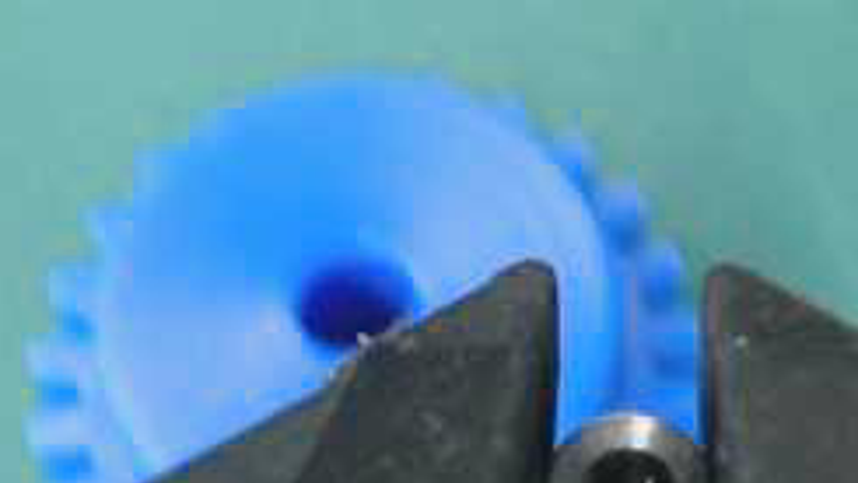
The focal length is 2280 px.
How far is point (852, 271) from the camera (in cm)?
31.0
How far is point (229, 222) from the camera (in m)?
0.262
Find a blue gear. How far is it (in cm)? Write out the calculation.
Position in the image: (330, 211)
Endpoints: (58, 321), (654, 235)
Apparent span = √((654 - 58)² + (321 - 235)²) = 602 px
True span ≈ 7.3 cm
Distance from the camera = focal length × true span / apparent span = 2280 × 7.3 / 602 = 27.6 cm
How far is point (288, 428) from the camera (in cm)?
11.7
